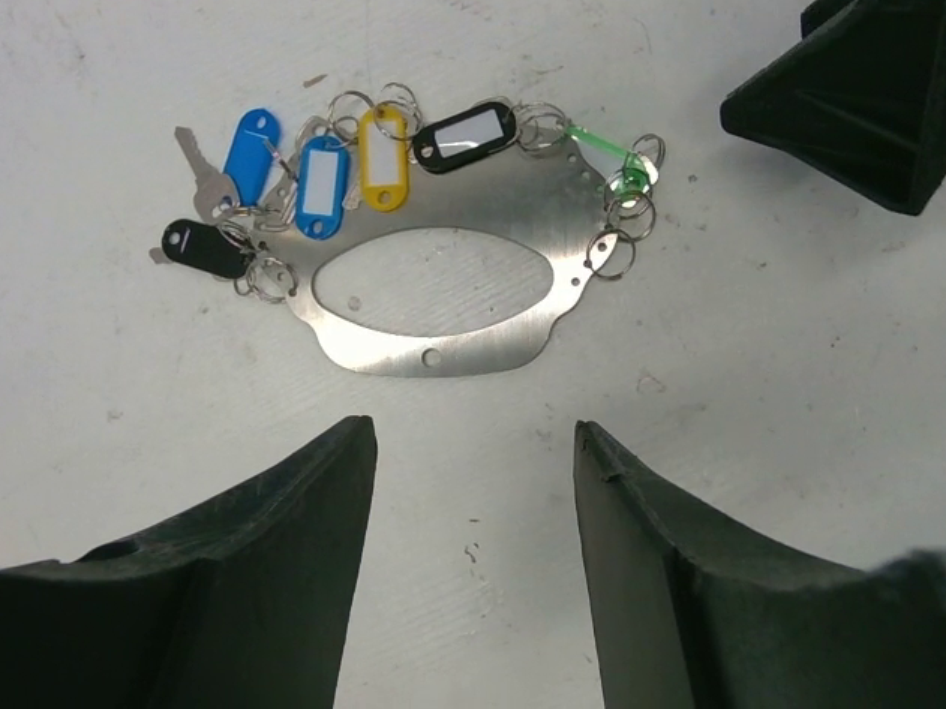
In normalised coordinates running from -1 at the left edge to +1 at the right edge, is the bare silver key seen at (218, 191)'s horizontal coordinate positive or negative?
a. positive
b. negative
Answer: b
If the arm must stay on the far side of the bare silver key seen at (218, 191) from the black-tagged key seen at (464, 138), which side of the bare silver key seen at (218, 191) should it be on, left or right?
a. right
b. left
Answer: b
